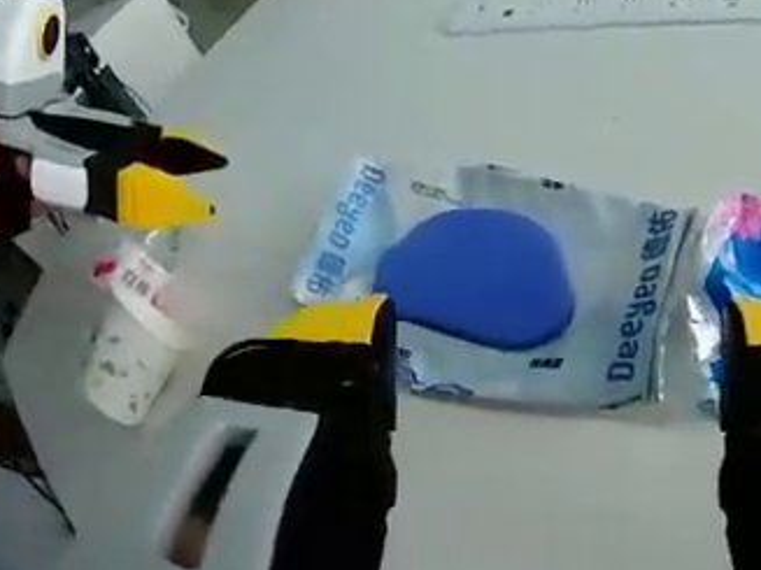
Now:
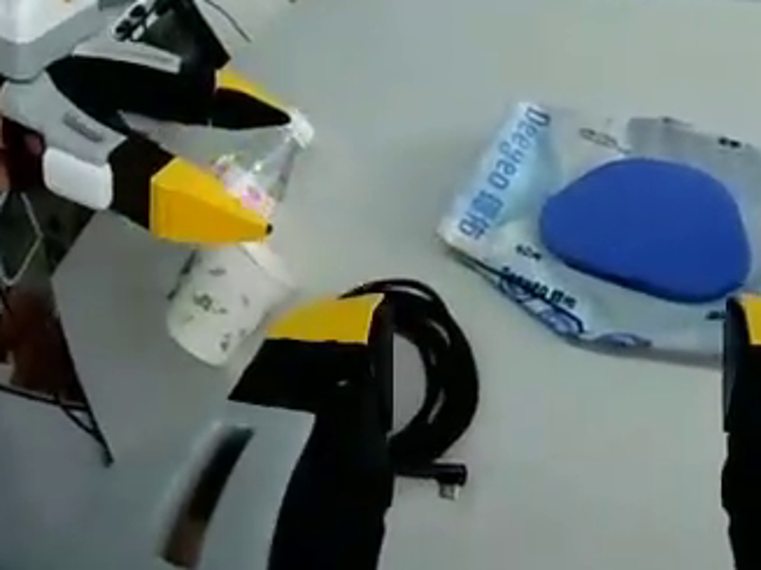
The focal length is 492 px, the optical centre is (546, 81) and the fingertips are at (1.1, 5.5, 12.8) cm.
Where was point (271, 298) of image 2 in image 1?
[163, 361]
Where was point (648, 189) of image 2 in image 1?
[474, 238]
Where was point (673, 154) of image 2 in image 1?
[500, 201]
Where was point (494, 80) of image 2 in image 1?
[346, 139]
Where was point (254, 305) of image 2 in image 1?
[150, 368]
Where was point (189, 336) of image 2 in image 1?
[102, 398]
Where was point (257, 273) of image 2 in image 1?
[148, 338]
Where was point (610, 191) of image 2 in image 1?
[440, 242]
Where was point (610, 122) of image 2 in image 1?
[440, 173]
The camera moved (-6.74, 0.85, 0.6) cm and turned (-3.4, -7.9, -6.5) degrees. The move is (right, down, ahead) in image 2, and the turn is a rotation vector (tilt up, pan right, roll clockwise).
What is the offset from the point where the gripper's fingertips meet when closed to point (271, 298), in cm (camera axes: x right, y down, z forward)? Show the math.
In image 1: (163, 361)
Lens distortion: too large to triangulate
Depth by eye ≈ 23.6 cm
Right of the camera ≈ -16.2 cm
Down from the camera ≈ 12.8 cm
Offset = (right, down, depth) - fingertips = (-16.2, 12.8, 23.6) - (1.1, 5.5, 12.8) = (-17.3, 7.3, 10.8) cm
Would closing now pinch that exact spot? no
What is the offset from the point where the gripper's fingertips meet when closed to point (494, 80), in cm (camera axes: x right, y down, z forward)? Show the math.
In image 1: (346, 139)
Lens distortion: too large to triangulate
Depth by eye ≈ 38.2 cm
Right of the camera = (x - centre x) × depth / focal length = (494 - 546) × 38.2 / 492 = -4.0 cm
Down from the camera = (y - centre y) × depth / focal length = (80 - 81) × 38.2 / 492 = -0.1 cm
Offset = (right, down, depth) - fingertips = (-4.0, -0.1, 38.2) - (1.1, 5.5, 12.8) = (-5.1, -5.6, 25.4) cm
Would closing now pinch that exact spot? no
